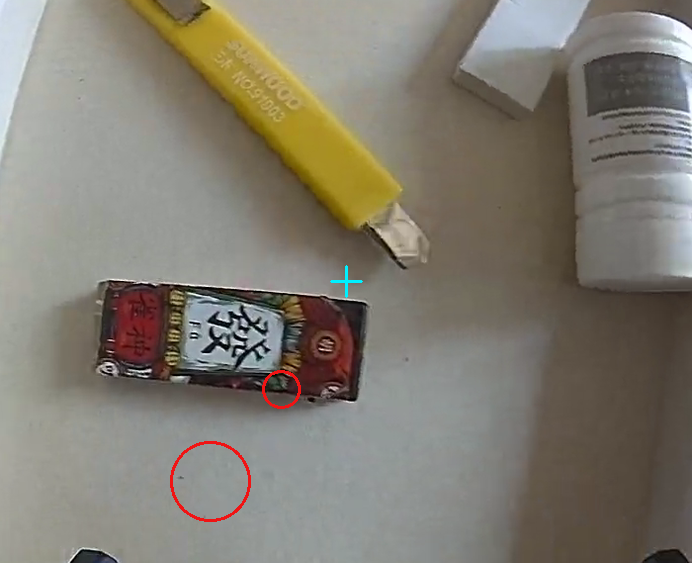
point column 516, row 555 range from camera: 18.3cm
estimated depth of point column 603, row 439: 19.1cm
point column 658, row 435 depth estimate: 19.3cm
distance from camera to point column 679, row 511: 17.4cm
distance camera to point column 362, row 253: 18.9cm
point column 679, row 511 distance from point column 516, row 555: 6.0cm
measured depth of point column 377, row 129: 19.7cm
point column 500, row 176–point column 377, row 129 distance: 4.4cm
